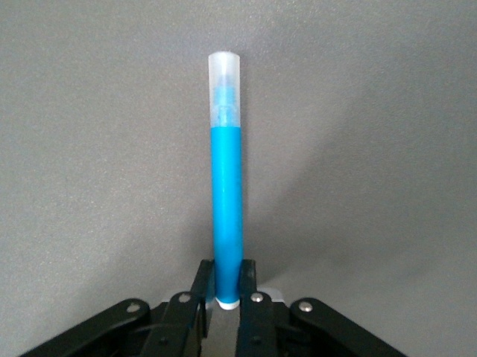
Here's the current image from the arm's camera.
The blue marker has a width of 14 mm.
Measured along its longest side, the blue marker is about 125 mm.
